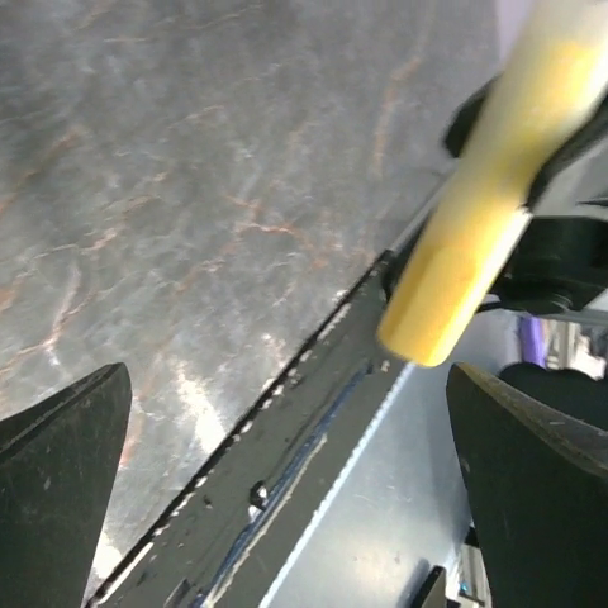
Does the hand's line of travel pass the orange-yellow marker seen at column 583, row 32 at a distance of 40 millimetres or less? nope
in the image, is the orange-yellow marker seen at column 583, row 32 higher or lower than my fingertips higher
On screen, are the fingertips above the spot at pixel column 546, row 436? yep
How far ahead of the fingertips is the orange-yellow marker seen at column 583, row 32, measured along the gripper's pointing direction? 4 centimetres
